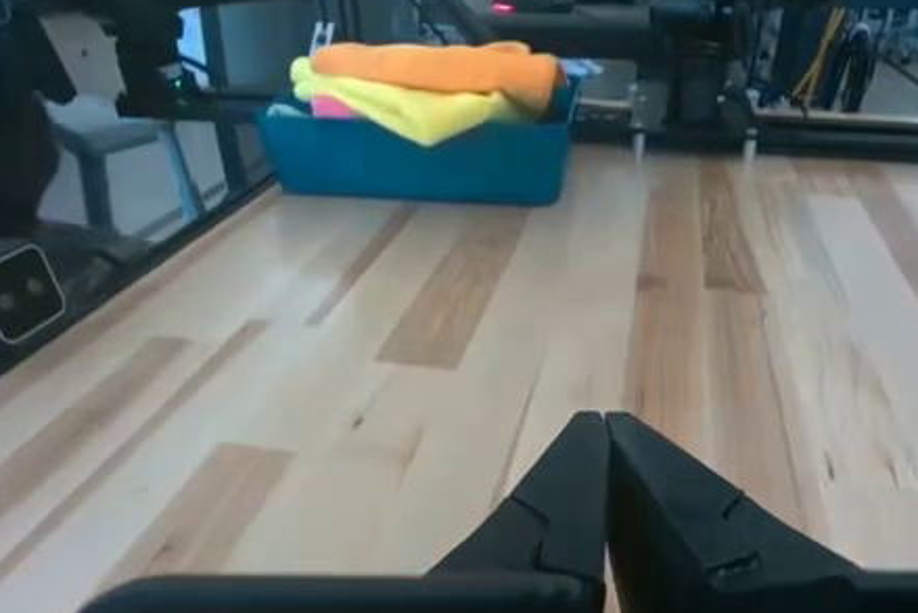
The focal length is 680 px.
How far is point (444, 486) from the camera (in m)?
0.286
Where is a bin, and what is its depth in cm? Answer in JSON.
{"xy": [429, 160], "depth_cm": 53.3}
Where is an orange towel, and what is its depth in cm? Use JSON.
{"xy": [440, 67], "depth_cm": 52.6}
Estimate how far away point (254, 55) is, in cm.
83.0
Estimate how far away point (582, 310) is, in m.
0.410
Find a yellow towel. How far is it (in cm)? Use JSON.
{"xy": [412, 116], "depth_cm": 49.5}
